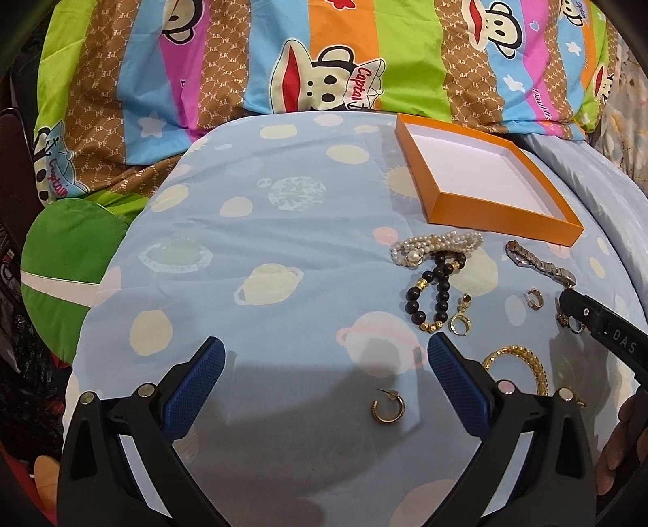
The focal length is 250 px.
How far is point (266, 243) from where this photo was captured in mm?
179

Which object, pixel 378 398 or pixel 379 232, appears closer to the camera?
pixel 378 398

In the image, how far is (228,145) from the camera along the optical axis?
28.6 cm

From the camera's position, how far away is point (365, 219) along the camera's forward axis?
0.196 m

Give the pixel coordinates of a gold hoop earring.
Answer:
(388, 410)

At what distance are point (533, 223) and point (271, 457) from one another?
0.274 meters

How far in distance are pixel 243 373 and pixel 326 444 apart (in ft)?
0.191

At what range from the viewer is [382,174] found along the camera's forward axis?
0.238m

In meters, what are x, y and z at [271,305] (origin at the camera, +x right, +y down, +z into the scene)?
(-0.032, 0.026, 0.148)

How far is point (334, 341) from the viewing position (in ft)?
0.441

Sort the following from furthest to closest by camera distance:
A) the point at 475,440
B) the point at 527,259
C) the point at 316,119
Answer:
1. the point at 316,119
2. the point at 527,259
3. the point at 475,440

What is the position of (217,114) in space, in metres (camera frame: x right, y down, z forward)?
(-0.201, -0.282, 0.379)

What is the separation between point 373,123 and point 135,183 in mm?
434

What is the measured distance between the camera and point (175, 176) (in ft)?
0.808

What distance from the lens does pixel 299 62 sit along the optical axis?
0.327 metres

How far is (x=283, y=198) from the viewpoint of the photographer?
0.211 metres

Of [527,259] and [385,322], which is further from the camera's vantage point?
[527,259]

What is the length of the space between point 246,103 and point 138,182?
0.822 ft
